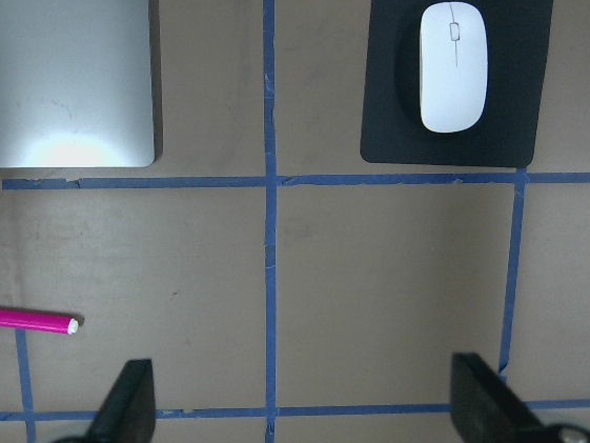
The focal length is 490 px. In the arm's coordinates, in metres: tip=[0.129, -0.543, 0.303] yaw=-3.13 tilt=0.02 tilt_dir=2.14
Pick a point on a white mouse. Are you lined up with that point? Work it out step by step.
White mouse: pixel (453, 40)
Going straight down, the gripper lands at: (273, 215)
Error right in the picture ≈ 0.157 m
Error up in the picture ≈ 0.154 m
Picture right, in the arm's axes = (cos(yaw), sin(yaw)) = (cos(-3.13), sin(-3.13)) = (-1.000, -0.012)
Picture up, in the arm's axes = (-sin(yaw), cos(yaw)) = (0.012, -1.000)
Move = error right × picture right + error up × picture up = 0.157 × (-1.000, -0.012) + 0.154 × (0.012, -1.000) = (-0.155, -0.156) m
New position = tip + move = (0.129, -0.543) + (-0.155, -0.156) = (-0.026, -0.699) m
Distance to move = √((-0.155)² + (-0.156)²) = 0.220 m
Lined up (within 0.02 m)? 0.220 ≥ 0.02, so no
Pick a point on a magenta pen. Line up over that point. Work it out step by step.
Magenta pen: pixel (14, 319)
Going straight down, the gripper lands at: (273, 215)
Error right in the picture ≈ -0.250 m
Error up in the picture ≈ -0.095 m
Picture right, in the arm's axes = (cos(yaw), sin(yaw)) = (cos(-3.13), sin(-3.13)) = (-1.000, -0.012)
Picture up, in the arm's axes = (-sin(yaw), cos(yaw)) = (0.012, -1.000)
Move = error right × picture right + error up × picture up = -0.250 × (-1.000, -0.012) + (-0.095) × (0.012, -1.000) = (0.249, 0.098) m
New position = tip + move = (0.129, -0.543) + (0.249, 0.098) = (0.378, -0.445) m
Distance to move = √(0.249² + 0.098²) = 0.268 m
Lined up before moving (within 0.02 m)? 0.268 ≥ 0.02, so no
